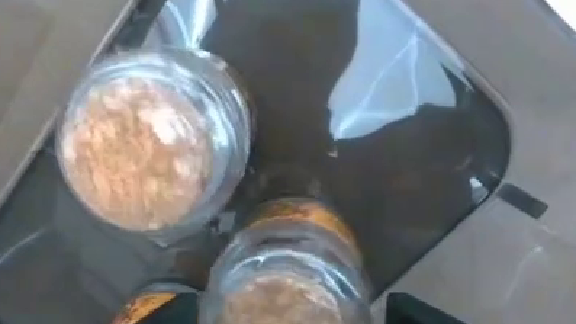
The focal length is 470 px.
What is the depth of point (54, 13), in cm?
14.4
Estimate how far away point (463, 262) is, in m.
0.158
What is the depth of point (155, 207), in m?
0.095
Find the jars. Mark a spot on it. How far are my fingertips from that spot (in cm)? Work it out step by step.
Where the fingertips would meet: pixel (295, 310), depth ≈ 10.9 cm
Jars: pixel (157, 137), depth ≈ 9.0 cm
Forward = object depth - fingertip depth = 9.0 - 10.9 = -1.9 cm
Right of the fingertips ≈ -2.8 cm
Down from the fingertips ≈ -3.6 cm
Straight-line distance = sqrt(forward^2 + right^2 + down^2) = sqrt((-1.9)^2 + (-2.8)^2 + (-3.6)^2) = 4.9 cm
